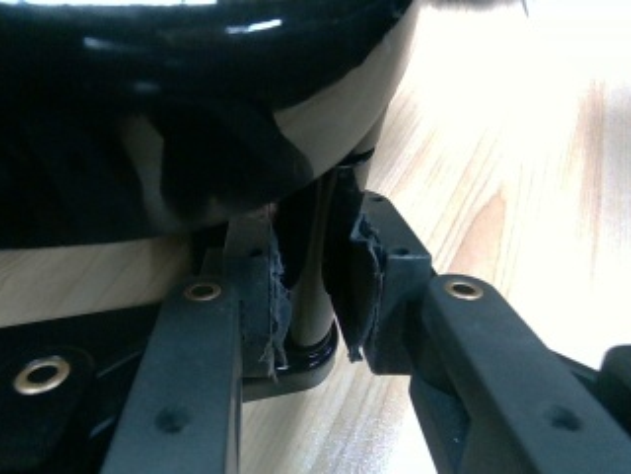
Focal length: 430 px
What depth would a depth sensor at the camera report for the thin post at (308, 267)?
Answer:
Approximately 0.092 metres
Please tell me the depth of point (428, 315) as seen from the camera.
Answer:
Approximately 0.074 metres
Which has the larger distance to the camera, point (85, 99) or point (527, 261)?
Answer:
Point (527, 261)
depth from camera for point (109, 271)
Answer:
Approximately 0.140 metres
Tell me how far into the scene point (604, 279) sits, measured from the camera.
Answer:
Approximately 0.164 metres
